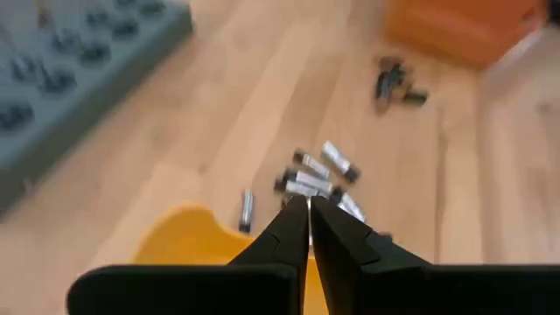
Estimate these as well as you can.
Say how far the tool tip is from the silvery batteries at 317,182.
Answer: 172 mm
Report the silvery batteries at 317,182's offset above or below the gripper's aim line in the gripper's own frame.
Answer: down by 60 mm
